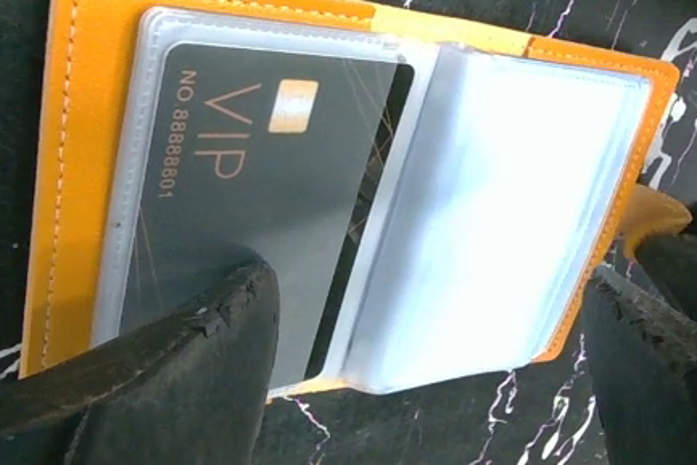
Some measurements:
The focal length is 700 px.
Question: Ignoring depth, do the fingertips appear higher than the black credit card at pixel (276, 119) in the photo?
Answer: no

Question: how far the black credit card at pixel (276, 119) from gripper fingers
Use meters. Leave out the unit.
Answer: 0.045

